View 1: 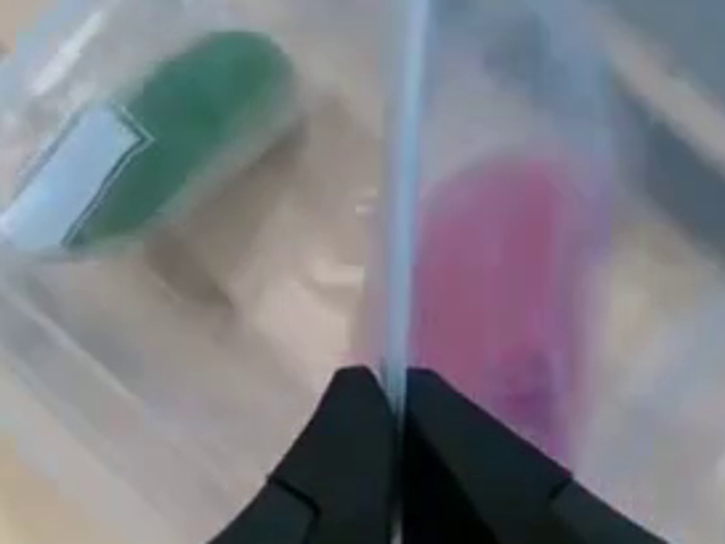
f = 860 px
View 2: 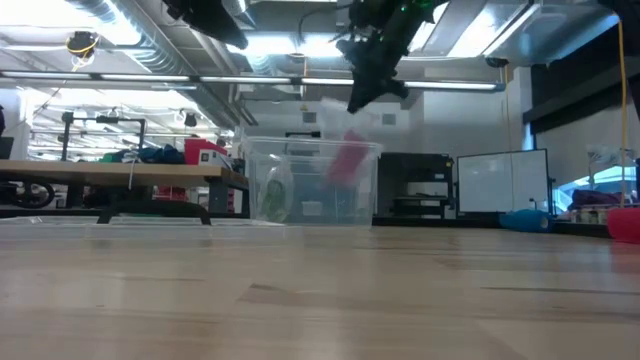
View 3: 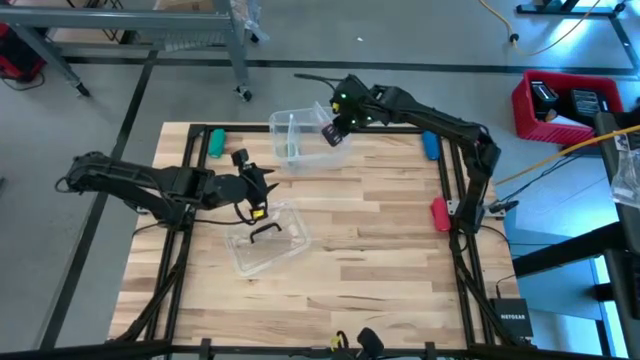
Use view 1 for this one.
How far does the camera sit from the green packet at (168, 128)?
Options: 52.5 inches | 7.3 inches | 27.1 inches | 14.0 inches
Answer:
14.0 inches
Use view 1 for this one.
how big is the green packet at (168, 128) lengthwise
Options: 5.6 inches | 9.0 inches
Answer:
5.6 inches
